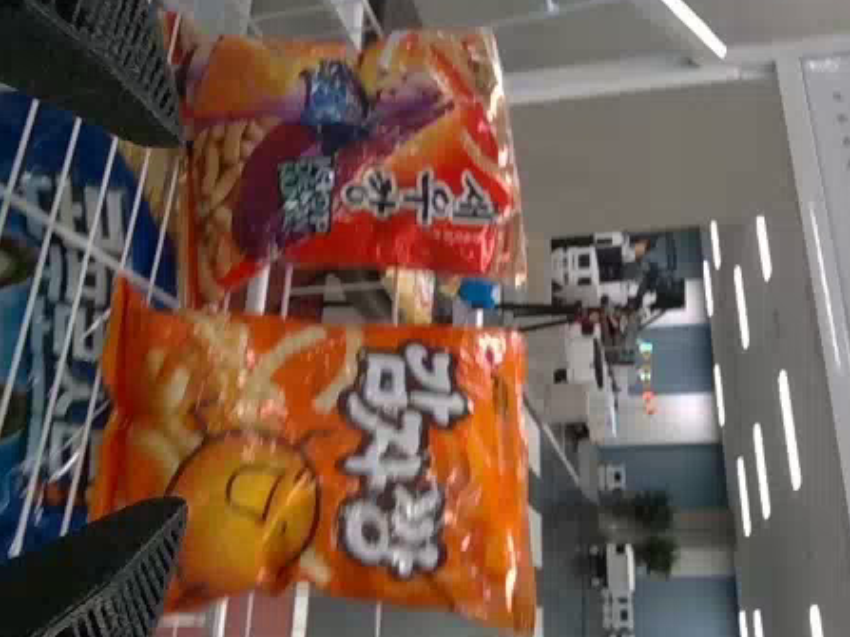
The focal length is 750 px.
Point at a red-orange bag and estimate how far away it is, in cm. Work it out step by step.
Position in the image: (354, 153)
Endpoints: (185, 174), (511, 147)
Apparent size = √((511 - 185)² + (174 - 147)²) = 327 px
True size ≈ 18.7 cm
Distance = focal length × true size / apparent size = 750 × 18.7 / 327 = 42.9 cm
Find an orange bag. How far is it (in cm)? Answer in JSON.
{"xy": [335, 466], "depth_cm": 34.9}
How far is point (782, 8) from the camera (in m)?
1.870
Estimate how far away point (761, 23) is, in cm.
187.5
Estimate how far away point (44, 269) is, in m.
0.403
